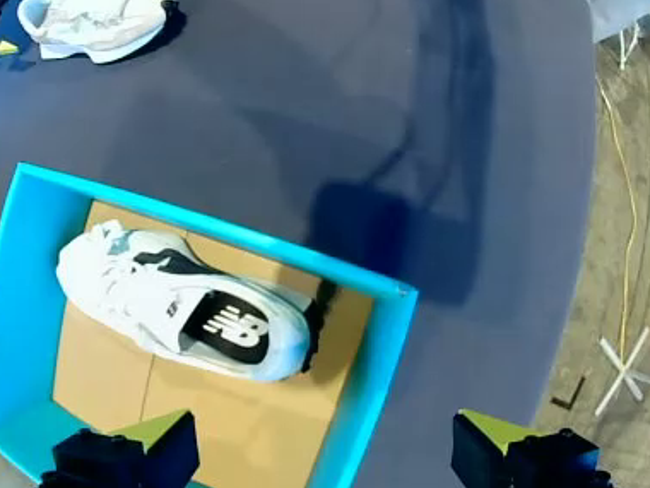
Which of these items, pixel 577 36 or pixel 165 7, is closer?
pixel 165 7

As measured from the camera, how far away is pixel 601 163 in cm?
119.7

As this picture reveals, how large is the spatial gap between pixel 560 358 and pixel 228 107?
4.514 ft

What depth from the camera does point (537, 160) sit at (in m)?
0.386

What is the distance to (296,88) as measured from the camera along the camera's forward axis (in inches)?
15.62

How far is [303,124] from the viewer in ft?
1.283

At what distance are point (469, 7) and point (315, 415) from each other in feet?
1.884

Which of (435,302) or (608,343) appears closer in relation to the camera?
(435,302)

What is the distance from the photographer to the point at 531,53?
15.95 inches

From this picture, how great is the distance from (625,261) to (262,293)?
1.589 meters

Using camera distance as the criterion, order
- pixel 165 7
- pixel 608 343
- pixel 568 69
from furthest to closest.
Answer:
pixel 608 343, pixel 568 69, pixel 165 7

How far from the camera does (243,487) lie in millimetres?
339

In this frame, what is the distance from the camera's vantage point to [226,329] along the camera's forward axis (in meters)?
0.313

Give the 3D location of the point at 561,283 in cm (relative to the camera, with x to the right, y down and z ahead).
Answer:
(28.7, 4.1, 36.9)

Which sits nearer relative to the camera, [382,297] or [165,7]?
[382,297]

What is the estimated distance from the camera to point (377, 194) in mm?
381

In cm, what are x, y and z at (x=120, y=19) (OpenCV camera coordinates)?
(-25.7, -29.4, 34.2)

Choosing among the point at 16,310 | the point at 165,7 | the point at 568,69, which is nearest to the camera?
the point at 16,310

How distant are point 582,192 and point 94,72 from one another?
2.272 ft

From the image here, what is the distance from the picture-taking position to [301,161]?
0.386 m

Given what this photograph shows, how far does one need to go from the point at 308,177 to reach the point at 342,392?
0.230 metres

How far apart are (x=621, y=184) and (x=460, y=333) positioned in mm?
1476

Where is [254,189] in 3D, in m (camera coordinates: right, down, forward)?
(-0.076, -0.060, 0.383)
